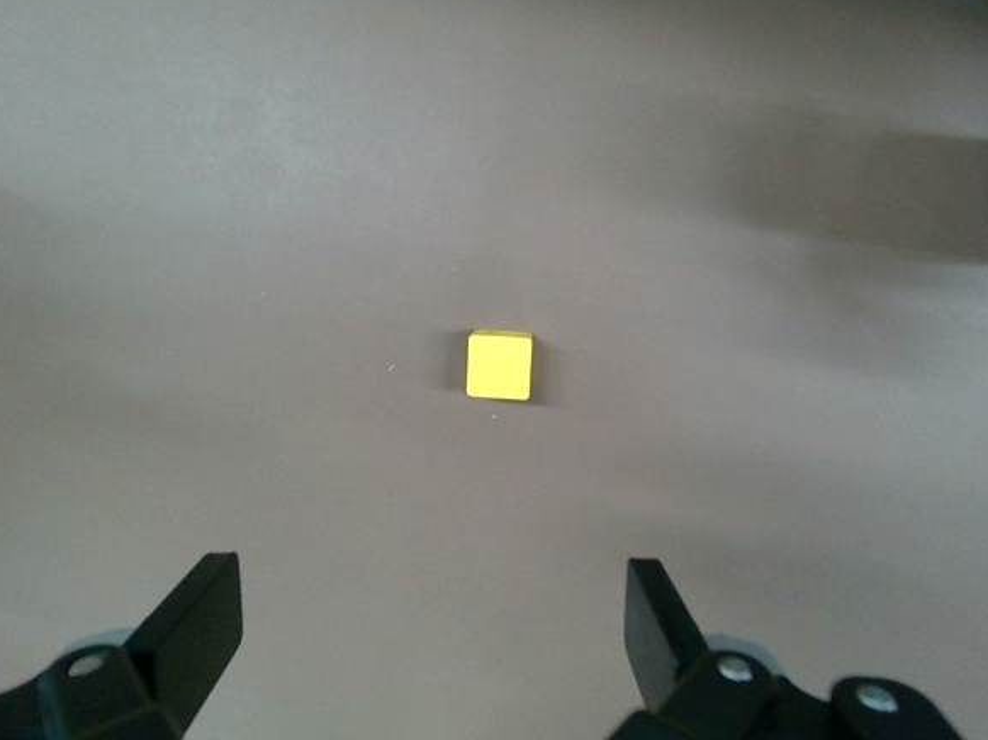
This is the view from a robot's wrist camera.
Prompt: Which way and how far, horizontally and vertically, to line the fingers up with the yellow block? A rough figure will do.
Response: 0.03 meters to the right, 0.00 meters up

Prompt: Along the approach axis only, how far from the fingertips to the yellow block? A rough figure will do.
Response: 0.36 meters

